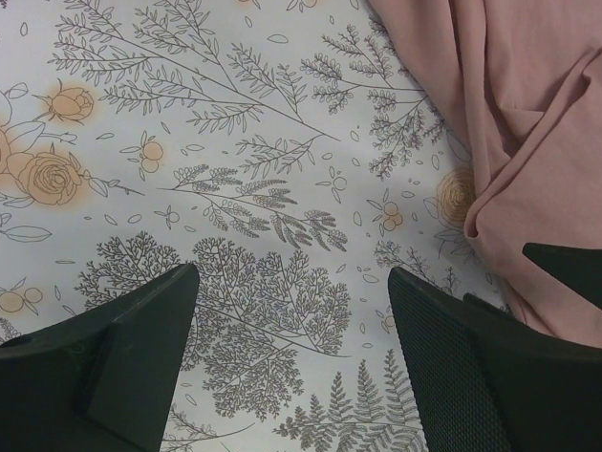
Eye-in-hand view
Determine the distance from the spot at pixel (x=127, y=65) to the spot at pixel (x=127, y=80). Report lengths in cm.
Looks like 0.8 centimeters.

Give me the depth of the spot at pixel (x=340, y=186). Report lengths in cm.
Somewhere near 22.4 centimeters.

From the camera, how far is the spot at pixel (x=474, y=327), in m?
That's 0.086 meters.

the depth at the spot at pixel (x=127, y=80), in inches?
Around 7.5 inches.

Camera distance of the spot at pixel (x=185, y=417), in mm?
Estimated at 214 millimeters.

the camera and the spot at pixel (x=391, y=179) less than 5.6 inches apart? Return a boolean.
False

